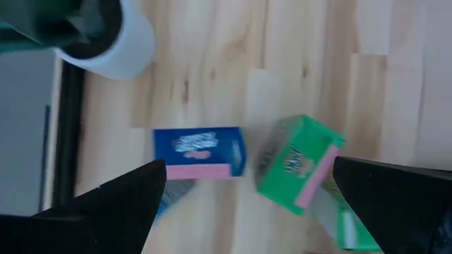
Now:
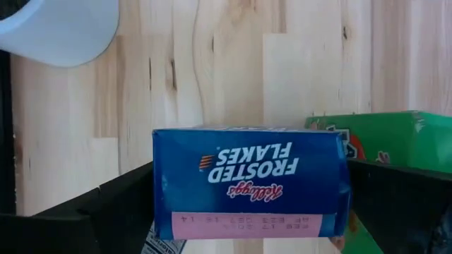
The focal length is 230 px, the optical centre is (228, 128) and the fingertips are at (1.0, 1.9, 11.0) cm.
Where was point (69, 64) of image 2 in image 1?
[120, 79]
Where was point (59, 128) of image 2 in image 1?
[109, 120]
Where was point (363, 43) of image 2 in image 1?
[316, 81]
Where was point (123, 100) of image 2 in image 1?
[153, 105]
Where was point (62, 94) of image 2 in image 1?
[113, 98]
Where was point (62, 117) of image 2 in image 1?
[112, 113]
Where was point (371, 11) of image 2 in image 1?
[324, 60]
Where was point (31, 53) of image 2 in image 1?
[102, 73]
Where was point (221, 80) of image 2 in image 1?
[218, 96]
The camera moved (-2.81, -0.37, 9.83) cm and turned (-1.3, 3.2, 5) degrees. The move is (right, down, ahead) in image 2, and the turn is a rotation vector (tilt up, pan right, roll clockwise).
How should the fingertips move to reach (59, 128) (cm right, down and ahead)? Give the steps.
In image 1: (109, 120)
Lens distortion: small
Without the rotation = (109, 120) rotated by (1.3, -3.2, -5) degrees = (92, 126)
Parallax in x = 92 - 59 = 33 px
Pixels from centre = 92 - 228 = -136 px
Depth = (focal length * move right - pixels from centre * move ahead) / parallax = (230 * (-2.81) - (-136) * 9.83) / 33 = (-646.3 - (-1336.88)) / 33 = 690.58 / 33 = 20.9 cm
Right of the camera ≈ -15.5 cm
Down from the camera ≈ 0.0 cm
Offset = (right, down, depth) - fingertips = (-15.5, 0.0, 20.9) - (1.0, 1.9, 11.0) = (-16.5, -1.9, 9.9) cm
Would the fingertips close on that exact spot? no
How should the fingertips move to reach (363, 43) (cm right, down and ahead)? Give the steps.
In image 1: (316, 81)
Lens distortion: small
Without the rotation = (316, 81) rotated by (1.3, -3.2, -5) degrees = (297, 70)
Parallax in x = 297 - 363 = -66 px
Pixels from centre = 297 - 228 = 69 px
Depth = (focal length * move right - pixels from centre * move ahead) / parallax = (230 * (-2.81) - 69 * 9.83) / (-66) = (-646.3 - 678.27) / (-66) = -1324.57 / (-66) = 20.1 cm
Right of the camera ≈ 12.0 cm
Down from the camera ≈ -7.6 cm
Offset = (right, down, depth) - fingertips = (12.0, -7.6, 20.1) - (1.0, 1.9, 11.0) = (11.0, -9.5, 9.1) cm
Would the fingertips close on that exact spot? no
